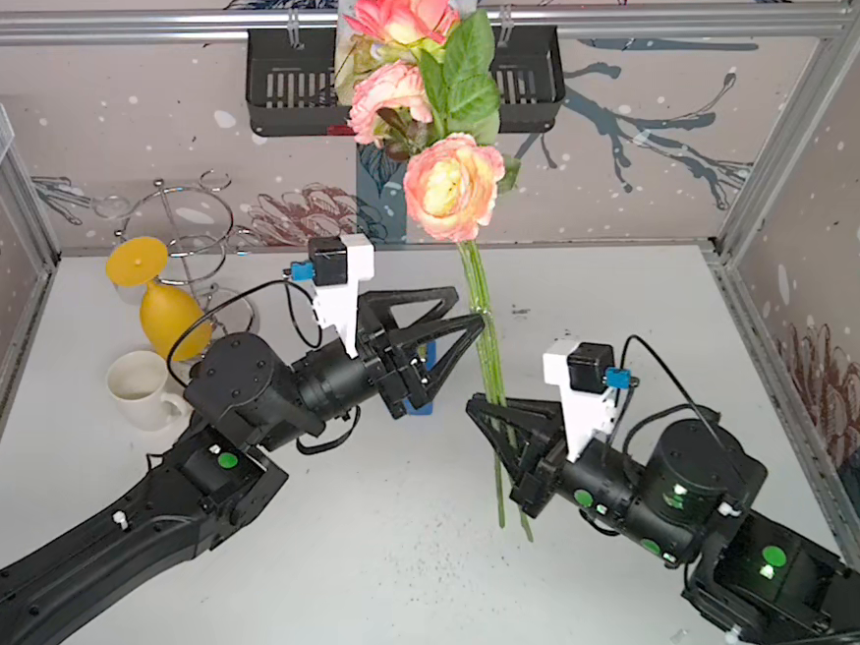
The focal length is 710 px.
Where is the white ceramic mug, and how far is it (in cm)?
(136, 381), 98.4 cm
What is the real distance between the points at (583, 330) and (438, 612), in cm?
50.1
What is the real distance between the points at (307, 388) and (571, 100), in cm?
73.4
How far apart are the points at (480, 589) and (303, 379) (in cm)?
45.0
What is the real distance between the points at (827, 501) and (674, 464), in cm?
65.4
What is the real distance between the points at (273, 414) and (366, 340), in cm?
9.5
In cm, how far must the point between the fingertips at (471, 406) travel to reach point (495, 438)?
3.6
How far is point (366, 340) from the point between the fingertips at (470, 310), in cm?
9.6
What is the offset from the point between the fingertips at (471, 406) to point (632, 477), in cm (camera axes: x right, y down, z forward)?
11.8, 4.7, -7.1
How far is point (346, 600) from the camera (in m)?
0.85
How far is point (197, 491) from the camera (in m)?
0.54
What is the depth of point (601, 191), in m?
1.20
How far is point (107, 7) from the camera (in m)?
0.94
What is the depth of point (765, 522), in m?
0.54
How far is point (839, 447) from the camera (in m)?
1.00
